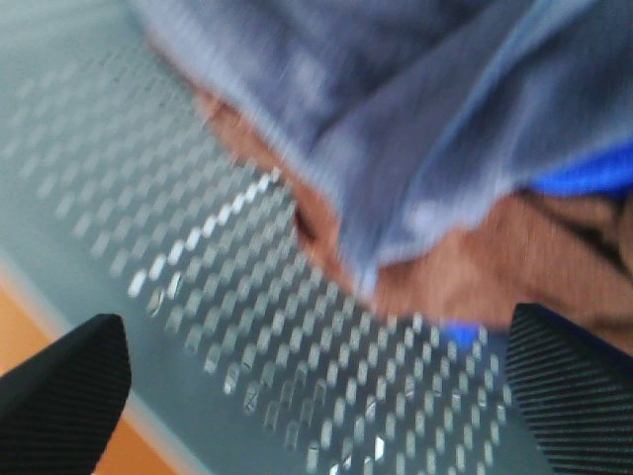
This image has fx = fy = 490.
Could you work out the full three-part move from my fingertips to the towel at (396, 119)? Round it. right by 1 in, up by 2 in, forward by 2 in
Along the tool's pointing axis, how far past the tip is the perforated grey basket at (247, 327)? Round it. approximately 3 in
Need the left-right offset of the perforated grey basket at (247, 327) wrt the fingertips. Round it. left by 1 in
